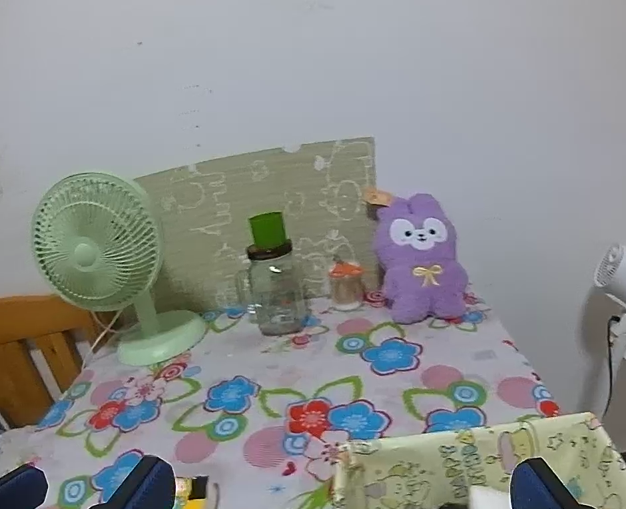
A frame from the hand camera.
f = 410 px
Query: Is the point at (224,417) less than 40 inches from the camera?
(a) Yes (b) No
Result: (a)
Query: what is distance of the point at (379,357) to the camera
(a) 12.7 inches (b) 21.1 inches
Result: (b)
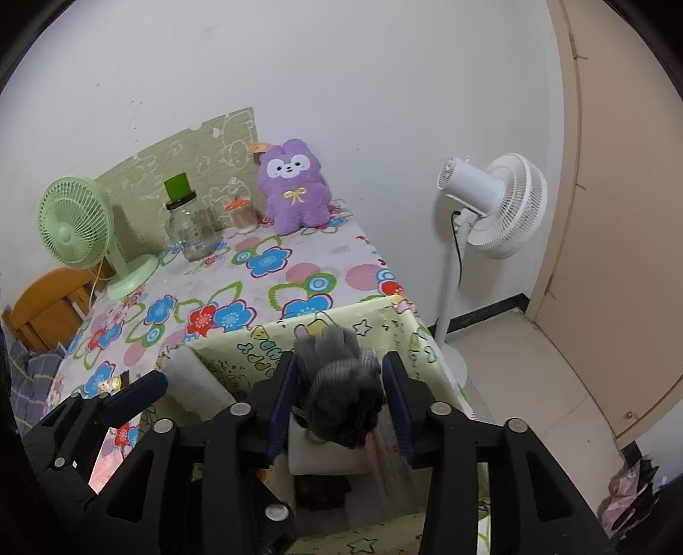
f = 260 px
Query: Is the point at (468,310) less than 20 inches from the camera?
(a) No (b) Yes
Result: (a)
Query: what is distance of the point at (328,313) to the camera
(a) 15.0 inches (b) 7.1 inches
Result: (b)
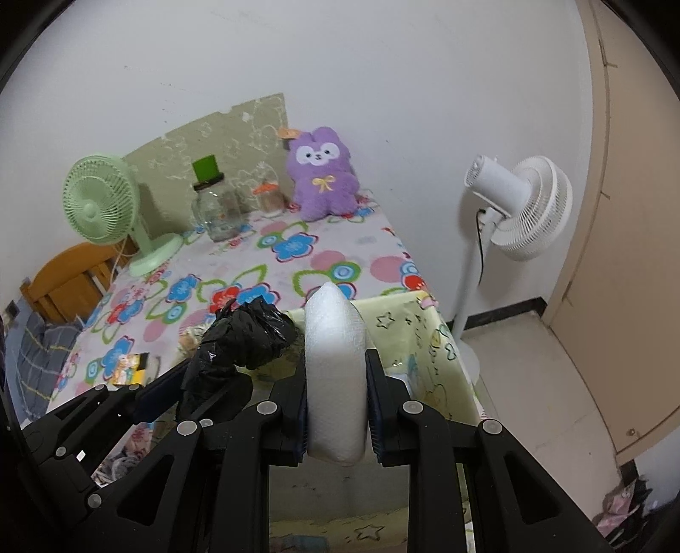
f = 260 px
Query: Is the point at (406,212) less than 13 inches from the camera?
(a) Yes (b) No
Result: (b)
Query: what is distance of the point at (267,122) to the camera
(a) 9.1 inches (b) 19.9 inches (c) 1.9 inches (d) 4.2 inches
Result: (b)
